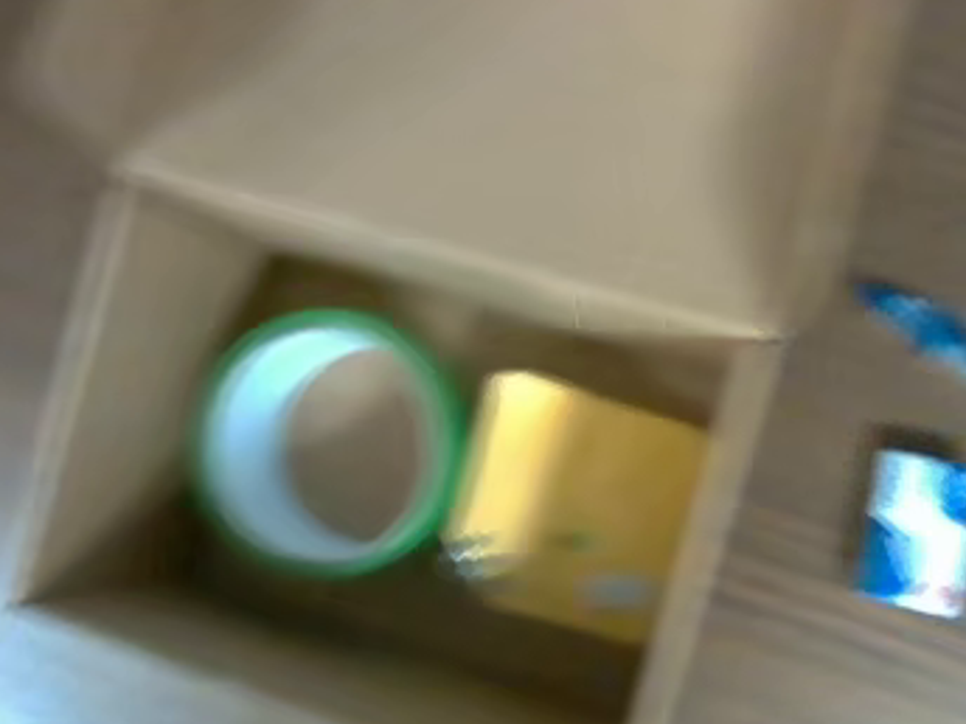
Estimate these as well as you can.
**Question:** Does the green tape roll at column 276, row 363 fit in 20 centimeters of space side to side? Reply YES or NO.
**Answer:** YES.

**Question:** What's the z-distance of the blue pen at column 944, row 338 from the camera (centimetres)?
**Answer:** 32 centimeters.

